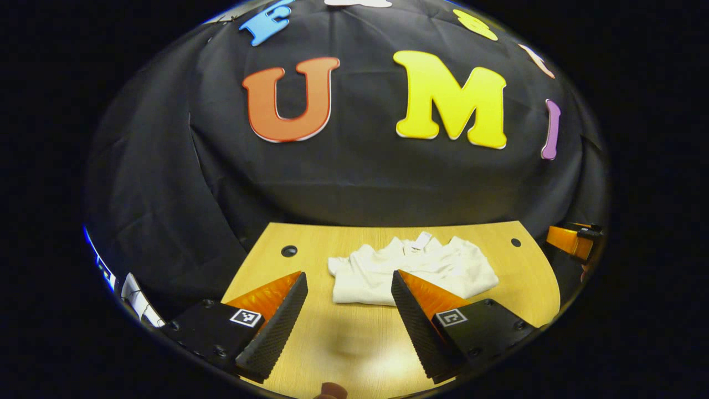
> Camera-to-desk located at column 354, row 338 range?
300mm
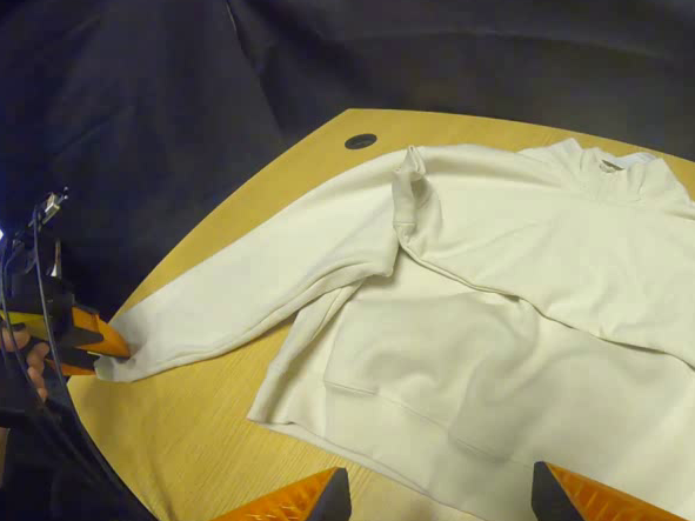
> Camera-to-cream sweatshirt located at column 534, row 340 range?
263mm
